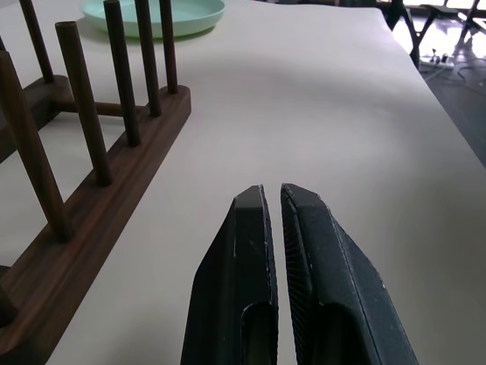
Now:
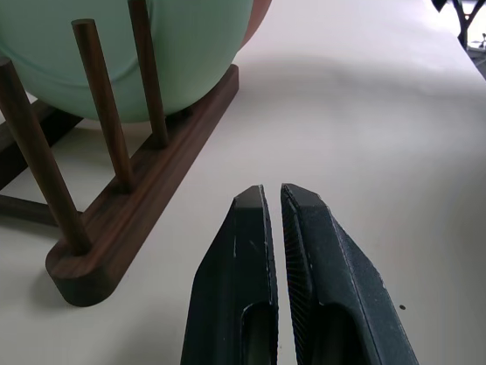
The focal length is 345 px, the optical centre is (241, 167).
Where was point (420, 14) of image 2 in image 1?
[375, 33]
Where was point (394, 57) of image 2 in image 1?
[352, 77]
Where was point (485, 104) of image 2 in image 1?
[440, 127]
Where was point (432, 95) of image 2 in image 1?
[389, 118]
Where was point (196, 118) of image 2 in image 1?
[146, 149]
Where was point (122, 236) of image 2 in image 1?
[56, 296]
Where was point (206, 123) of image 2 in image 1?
[158, 153]
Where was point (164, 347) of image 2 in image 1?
out of view
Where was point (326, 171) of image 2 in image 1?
hidden
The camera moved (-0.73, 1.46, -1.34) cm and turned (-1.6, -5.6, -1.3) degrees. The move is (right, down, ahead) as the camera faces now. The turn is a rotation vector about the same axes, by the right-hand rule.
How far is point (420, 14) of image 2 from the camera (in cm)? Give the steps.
Match in image 1: (375, 33)
Lens distortion: small
With the camera's turn undone = (375, 33) rotated by (1.6, 5.6, 1.3) degrees = (421, 19)
Parallax in y = 19 - 14 = 5 px, too small to triangulate
Depth ≈ 48.9 cm
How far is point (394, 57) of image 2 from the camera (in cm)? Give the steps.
Match in image 1: (352, 77)
Lens distortion: small
With the camera's turn undone = (352, 77) rotated by (1.6, 5.6, 1.3) degrees = (394, 66)
Parallax in y = 66 - 57 = 9 px, too small to triangulate
Depth ≈ 36.1 cm
